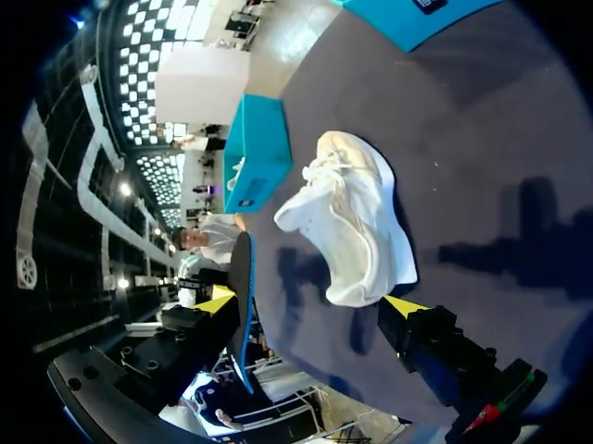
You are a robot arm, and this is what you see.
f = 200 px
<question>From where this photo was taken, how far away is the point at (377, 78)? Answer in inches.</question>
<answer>Depth: 10.1in.</answer>
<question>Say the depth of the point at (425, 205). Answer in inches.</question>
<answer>The camera is 8.9in from the point at (425, 205).</answer>
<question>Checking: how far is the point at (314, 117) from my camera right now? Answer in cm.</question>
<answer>It's 42.4cm away.</answer>
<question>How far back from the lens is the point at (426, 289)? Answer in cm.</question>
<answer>Roughly 22.4cm.</answer>
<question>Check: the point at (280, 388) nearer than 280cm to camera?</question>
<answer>Yep.</answer>
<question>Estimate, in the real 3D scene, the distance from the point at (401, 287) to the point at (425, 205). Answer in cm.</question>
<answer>Best guess: 12.5cm.</answer>
